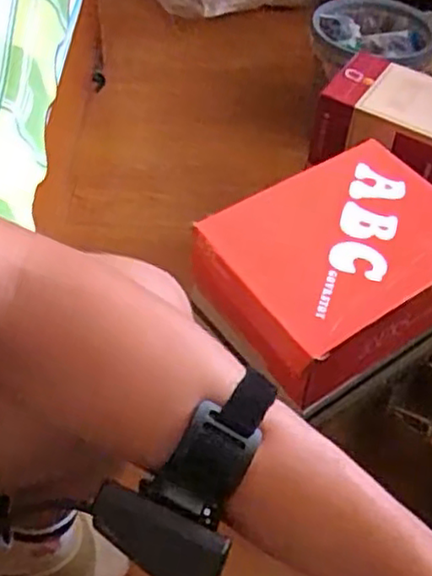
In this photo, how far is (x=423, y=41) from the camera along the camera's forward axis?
1.25m

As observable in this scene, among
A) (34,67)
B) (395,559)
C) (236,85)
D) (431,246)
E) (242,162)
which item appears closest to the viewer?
(395,559)

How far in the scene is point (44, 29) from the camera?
37.80 inches

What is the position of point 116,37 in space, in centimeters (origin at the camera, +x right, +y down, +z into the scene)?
(-23.5, -59.4, 154.1)

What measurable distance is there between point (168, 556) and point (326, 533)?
7.8 cm

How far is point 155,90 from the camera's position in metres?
1.50

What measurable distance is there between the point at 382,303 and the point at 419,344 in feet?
0.54

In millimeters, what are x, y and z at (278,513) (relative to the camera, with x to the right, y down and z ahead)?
(30, 109, 346)

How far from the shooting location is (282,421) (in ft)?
1.17

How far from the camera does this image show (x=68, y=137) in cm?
137.2

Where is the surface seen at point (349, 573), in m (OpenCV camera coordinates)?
(0.065, 0.137, 0.346)

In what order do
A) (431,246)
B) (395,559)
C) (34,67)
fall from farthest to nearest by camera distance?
(34,67), (431,246), (395,559)

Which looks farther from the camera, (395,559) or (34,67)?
(34,67)

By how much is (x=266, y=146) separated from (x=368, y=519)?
1094mm

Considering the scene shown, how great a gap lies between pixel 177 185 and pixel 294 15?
612mm

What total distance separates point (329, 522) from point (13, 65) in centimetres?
76.1

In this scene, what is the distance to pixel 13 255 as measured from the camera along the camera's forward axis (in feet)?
1.13

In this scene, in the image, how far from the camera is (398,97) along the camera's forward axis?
936mm

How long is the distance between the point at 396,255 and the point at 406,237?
3.0 cm

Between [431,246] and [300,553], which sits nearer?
[300,553]

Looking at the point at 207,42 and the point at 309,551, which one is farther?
the point at 207,42

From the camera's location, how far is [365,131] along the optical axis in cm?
95.4

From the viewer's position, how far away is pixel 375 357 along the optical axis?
82.7 cm
